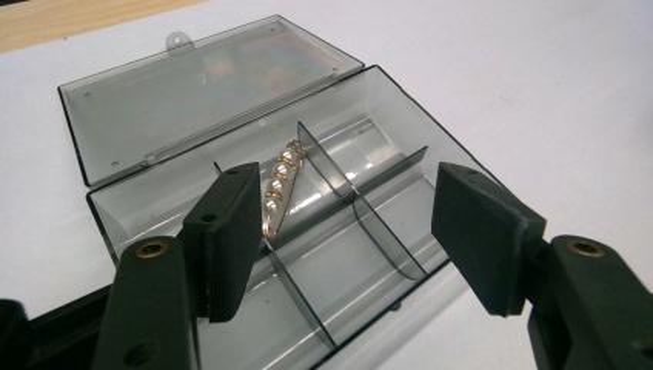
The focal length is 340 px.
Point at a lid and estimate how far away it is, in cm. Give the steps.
Pixel: (153, 107)
Opposite edges: (75, 140), (308, 32)
Size in the image = sqrt((308 - 75)**2 + (140 - 32)**2) = 257 px
Actual size ~ 19.3 cm
Depth = focal length * actual size / size in the image = 340 * 19.3 / 257 = 25.5 cm
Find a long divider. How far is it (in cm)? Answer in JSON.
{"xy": [393, 250], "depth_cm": 18.9}
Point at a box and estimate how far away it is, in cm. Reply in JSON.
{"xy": [197, 111], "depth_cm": 23.9}
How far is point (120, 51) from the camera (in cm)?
26.6
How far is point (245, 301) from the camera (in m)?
0.18
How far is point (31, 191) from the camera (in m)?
0.20
